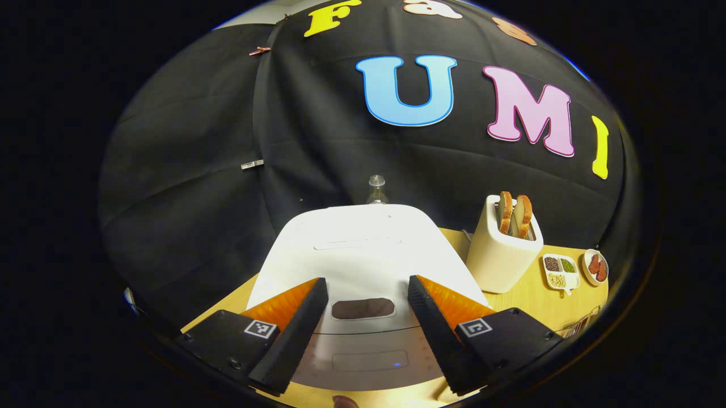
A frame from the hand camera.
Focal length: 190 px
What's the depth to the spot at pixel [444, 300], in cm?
10.3 cm

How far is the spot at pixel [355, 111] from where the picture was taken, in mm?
531 mm

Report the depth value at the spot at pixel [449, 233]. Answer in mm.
548 mm

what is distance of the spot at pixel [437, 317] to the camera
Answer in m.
0.085 m

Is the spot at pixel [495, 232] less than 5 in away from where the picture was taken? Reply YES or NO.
NO

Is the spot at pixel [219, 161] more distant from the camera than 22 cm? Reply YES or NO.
YES

